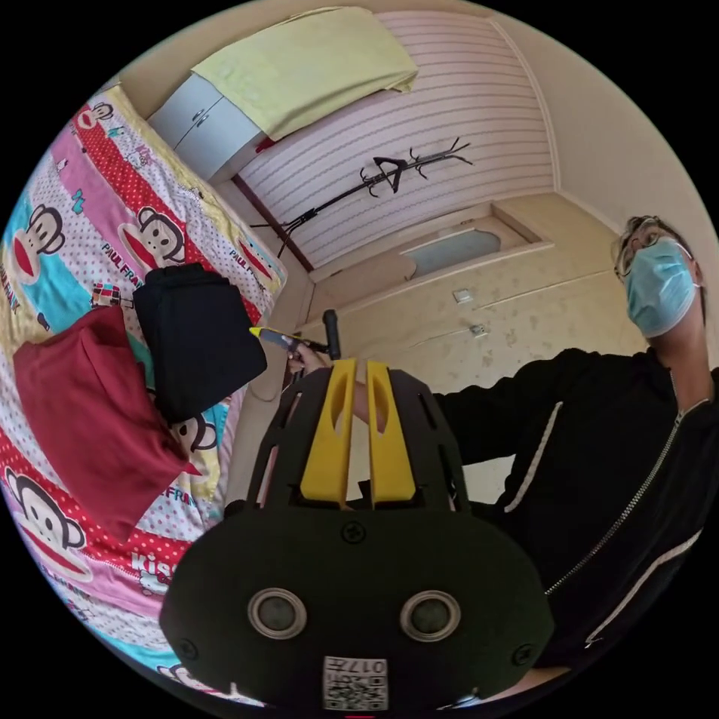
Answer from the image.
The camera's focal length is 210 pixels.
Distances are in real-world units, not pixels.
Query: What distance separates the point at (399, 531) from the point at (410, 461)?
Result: 1.1 in.
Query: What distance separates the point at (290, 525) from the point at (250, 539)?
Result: 0.5 in.
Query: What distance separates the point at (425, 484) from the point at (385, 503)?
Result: 0.6 in.
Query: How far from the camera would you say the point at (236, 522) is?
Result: 1.7 in.
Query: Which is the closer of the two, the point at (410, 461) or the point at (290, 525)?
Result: The point at (290, 525).
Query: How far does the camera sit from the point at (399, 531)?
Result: 1.7 in.
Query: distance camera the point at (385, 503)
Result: 2.3 in.
